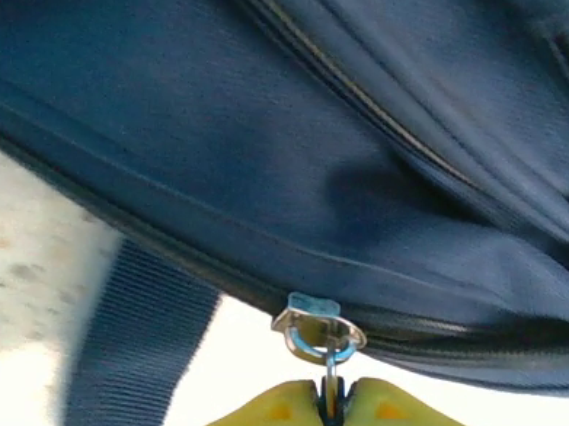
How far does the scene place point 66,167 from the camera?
3.96 inches

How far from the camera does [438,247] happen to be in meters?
0.100

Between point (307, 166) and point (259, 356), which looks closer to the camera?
point (307, 166)

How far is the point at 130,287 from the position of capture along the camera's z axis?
0.411ft

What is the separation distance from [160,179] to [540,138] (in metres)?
0.064

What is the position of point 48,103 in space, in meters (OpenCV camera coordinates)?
(-0.039, -0.018, 0.097)

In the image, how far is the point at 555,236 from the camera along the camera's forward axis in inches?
3.89

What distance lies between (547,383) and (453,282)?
4.2cm

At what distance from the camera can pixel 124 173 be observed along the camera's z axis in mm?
100

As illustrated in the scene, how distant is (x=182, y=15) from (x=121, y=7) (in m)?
0.010

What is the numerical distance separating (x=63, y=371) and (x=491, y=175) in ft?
0.318

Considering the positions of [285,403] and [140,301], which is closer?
[285,403]

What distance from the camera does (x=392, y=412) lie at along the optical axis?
0.258 ft

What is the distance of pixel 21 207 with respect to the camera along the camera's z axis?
0.392 feet

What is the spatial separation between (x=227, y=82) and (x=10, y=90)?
0.117ft

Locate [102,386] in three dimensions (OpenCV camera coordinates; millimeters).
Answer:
(-39, 37, 125)

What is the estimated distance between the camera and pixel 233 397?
5.34 inches

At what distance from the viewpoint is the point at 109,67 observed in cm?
9.6

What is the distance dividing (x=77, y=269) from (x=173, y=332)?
0.081ft

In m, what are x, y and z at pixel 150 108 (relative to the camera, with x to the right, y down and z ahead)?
(-0.022, -0.018, 0.097)

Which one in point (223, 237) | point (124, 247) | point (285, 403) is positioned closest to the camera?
point (285, 403)

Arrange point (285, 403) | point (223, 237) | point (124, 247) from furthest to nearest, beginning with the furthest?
point (124, 247) > point (223, 237) > point (285, 403)
